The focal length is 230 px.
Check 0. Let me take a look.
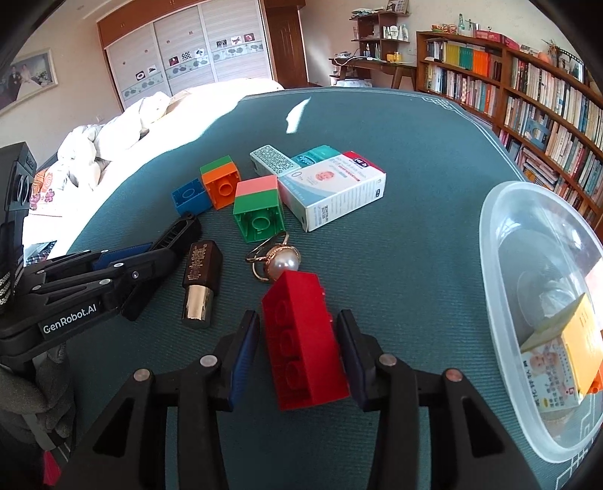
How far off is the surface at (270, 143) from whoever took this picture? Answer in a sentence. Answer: The surface at (270, 143) sits 0.265 metres from the camera.
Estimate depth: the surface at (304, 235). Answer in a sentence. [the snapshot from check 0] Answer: The range from the camera to the surface at (304, 235) is 0.164 metres.
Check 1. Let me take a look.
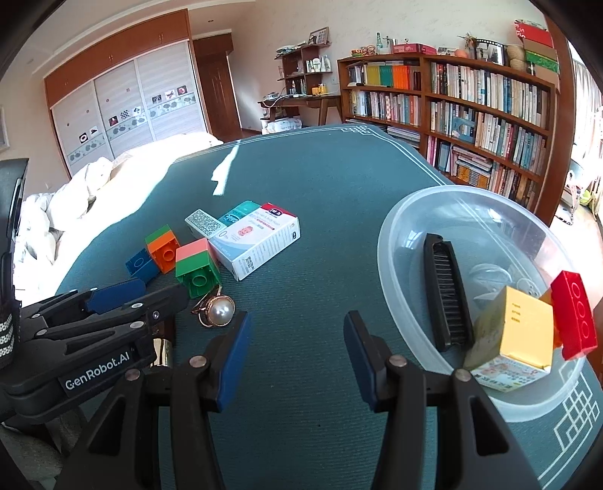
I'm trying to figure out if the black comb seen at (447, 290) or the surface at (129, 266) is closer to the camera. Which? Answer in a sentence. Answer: Of the black comb seen at (447, 290) and the surface at (129, 266), the shallower in depth is the black comb seen at (447, 290).
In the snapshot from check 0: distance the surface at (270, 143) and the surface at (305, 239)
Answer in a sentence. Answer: The distance separating the surface at (270, 143) and the surface at (305, 239) is roughly 0.170 metres.
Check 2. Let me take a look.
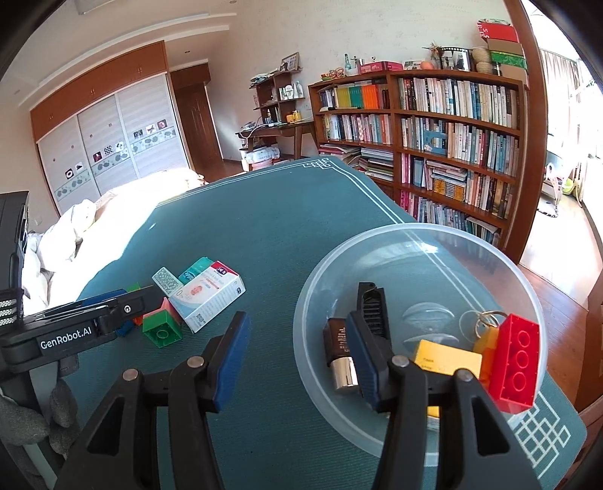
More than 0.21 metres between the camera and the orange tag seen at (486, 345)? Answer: No
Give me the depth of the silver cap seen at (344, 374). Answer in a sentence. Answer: The silver cap seen at (344, 374) is at a depth of 0.140 metres.
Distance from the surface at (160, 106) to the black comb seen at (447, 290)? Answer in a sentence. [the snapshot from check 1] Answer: Between the black comb seen at (447, 290) and the surface at (160, 106), the distance is 3.622 metres.
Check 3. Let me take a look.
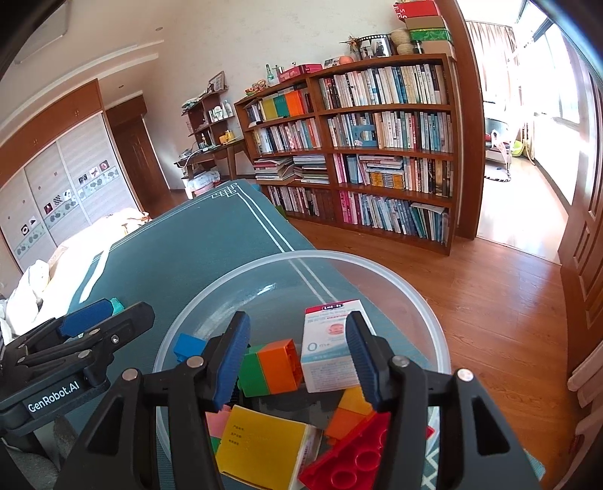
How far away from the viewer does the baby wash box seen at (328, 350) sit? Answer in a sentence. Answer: The baby wash box seen at (328, 350) sits 0.121 metres from the camera.
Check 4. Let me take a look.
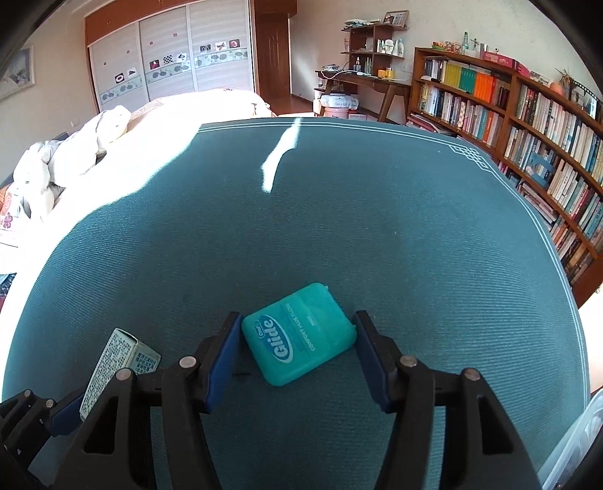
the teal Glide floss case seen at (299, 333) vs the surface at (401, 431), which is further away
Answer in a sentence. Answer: Of the teal Glide floss case seen at (299, 333) and the surface at (401, 431), the more distant from the viewpoint is the teal Glide floss case seen at (299, 333).
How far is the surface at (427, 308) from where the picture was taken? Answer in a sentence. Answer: The photo places the surface at (427, 308) at a depth of 0.122 metres.
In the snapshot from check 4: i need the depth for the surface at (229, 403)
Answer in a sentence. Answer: The surface at (229, 403) has a depth from the camera of 0.095 metres.
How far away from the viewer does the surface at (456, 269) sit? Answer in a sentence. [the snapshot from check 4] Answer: Along the camera's viewing axis, the surface at (456, 269) is 0.139 metres out.
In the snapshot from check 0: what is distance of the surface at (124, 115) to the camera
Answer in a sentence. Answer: The distance from the camera to the surface at (124, 115) is 0.687 metres.
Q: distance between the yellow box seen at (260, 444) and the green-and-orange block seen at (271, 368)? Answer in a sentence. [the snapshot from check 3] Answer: The direct distance between the yellow box seen at (260, 444) and the green-and-orange block seen at (271, 368) works out to 0.053 metres.
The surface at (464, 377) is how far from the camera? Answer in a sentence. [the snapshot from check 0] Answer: The surface at (464, 377) has a depth from the camera of 0.060 metres.
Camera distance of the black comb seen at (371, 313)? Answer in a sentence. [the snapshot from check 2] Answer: The scene depth at the black comb seen at (371, 313) is 0.179 metres.
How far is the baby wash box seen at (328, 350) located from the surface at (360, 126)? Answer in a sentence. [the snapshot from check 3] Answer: The surface at (360, 126) lies at a distance from the baby wash box seen at (328, 350) of about 1.334 metres.
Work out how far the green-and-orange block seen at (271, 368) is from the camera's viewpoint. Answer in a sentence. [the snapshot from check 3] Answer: The z-distance from the camera to the green-and-orange block seen at (271, 368) is 0.135 metres.
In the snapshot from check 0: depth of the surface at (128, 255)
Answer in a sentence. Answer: Looking through the camera, the surface at (128, 255) is about 0.149 metres away.
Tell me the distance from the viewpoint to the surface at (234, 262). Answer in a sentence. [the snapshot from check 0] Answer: As far as I can tell, the surface at (234, 262) is 0.160 metres from the camera.
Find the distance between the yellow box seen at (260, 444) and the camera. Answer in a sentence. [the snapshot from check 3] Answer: The yellow box seen at (260, 444) lies at roughly 0.087 metres from the camera.
